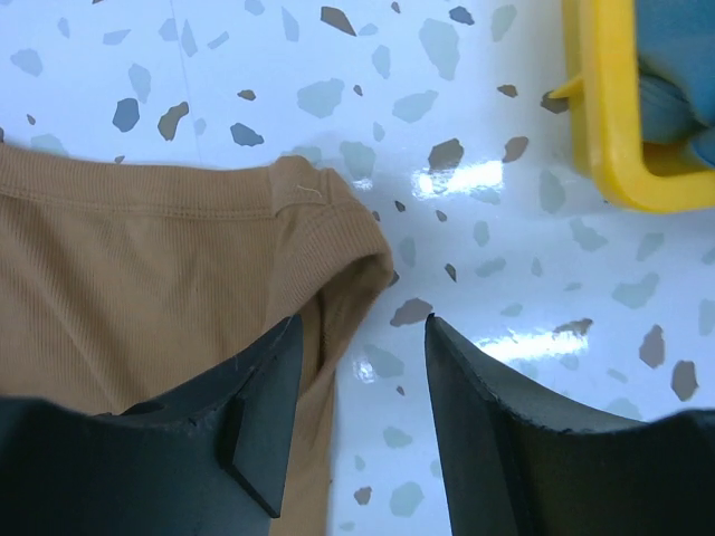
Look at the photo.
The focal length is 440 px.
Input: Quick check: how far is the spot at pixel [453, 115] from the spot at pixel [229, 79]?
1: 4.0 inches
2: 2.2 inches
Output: 1
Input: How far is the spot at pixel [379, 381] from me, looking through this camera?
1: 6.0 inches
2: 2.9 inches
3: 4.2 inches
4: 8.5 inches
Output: 4
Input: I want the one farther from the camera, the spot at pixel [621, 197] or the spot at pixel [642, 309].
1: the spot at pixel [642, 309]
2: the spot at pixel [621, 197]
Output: 1
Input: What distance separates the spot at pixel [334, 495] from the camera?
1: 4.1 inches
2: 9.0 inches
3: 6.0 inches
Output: 2
